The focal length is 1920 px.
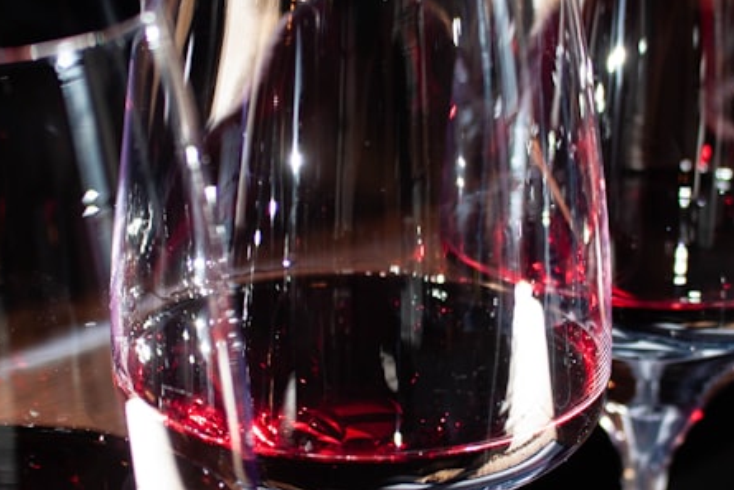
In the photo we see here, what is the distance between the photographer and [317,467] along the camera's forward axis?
0.39m

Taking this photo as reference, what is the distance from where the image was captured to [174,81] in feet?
1.12

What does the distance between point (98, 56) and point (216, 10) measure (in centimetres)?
8

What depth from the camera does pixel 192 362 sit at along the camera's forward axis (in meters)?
0.37

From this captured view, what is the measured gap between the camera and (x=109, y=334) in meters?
0.35

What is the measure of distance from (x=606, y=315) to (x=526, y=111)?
0.17 feet

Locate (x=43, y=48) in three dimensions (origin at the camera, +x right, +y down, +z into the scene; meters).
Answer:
(-0.05, -0.03, 0.31)

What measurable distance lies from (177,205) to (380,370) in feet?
0.20

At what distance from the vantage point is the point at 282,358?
16.3 inches

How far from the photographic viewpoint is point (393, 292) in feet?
1.35

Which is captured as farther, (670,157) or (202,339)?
(670,157)

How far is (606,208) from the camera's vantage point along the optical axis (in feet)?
1.45

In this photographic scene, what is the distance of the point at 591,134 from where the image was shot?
423 millimetres

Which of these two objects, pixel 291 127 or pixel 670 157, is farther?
pixel 670 157

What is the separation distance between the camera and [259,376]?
0.41 m

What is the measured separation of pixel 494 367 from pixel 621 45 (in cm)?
11

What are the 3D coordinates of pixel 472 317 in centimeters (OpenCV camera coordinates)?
(2, 2, 41)

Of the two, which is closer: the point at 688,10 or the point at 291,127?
the point at 291,127

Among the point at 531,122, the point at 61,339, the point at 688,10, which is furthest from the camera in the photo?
the point at 688,10

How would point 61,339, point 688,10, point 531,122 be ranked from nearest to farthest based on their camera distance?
1. point 61,339
2. point 531,122
3. point 688,10

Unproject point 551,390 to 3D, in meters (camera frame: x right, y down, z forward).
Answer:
(0.04, 0.03, 0.41)

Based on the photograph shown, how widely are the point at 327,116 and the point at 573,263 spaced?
64 mm

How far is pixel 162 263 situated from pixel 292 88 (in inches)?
1.7
